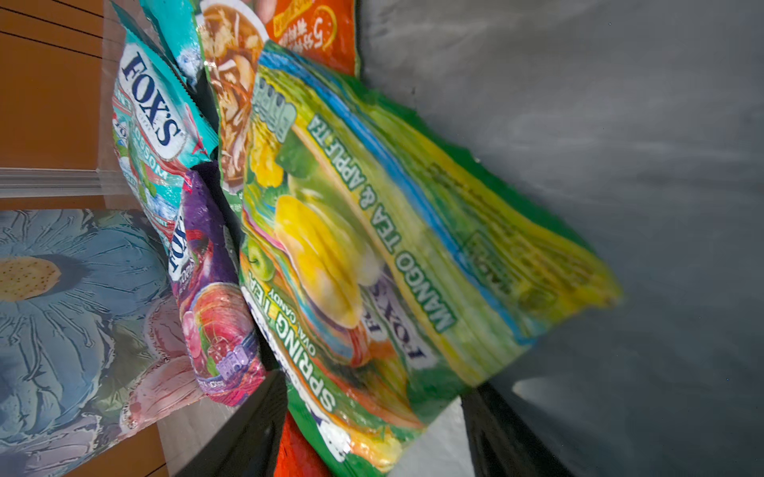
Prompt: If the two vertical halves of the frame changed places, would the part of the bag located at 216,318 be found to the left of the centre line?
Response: no

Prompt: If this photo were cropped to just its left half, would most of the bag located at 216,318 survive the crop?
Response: yes

